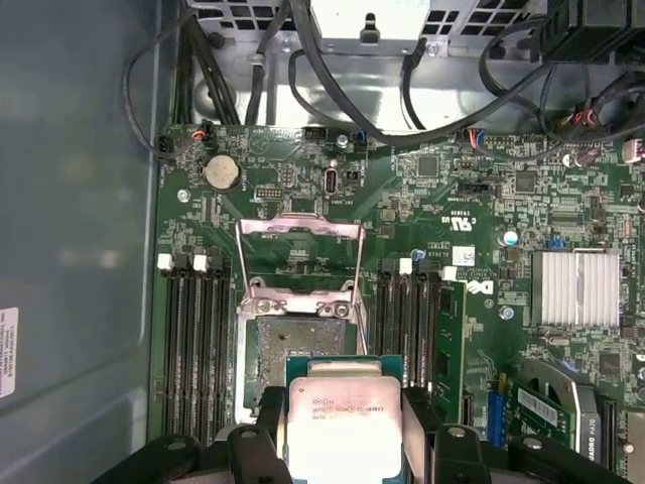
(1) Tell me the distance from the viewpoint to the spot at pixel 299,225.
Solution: Around 9.3 inches
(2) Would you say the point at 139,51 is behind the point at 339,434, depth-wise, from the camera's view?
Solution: Yes
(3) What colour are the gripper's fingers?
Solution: The gripper's fingers are black.
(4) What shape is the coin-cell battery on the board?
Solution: The battery is round.
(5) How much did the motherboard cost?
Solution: The photo can't show that.
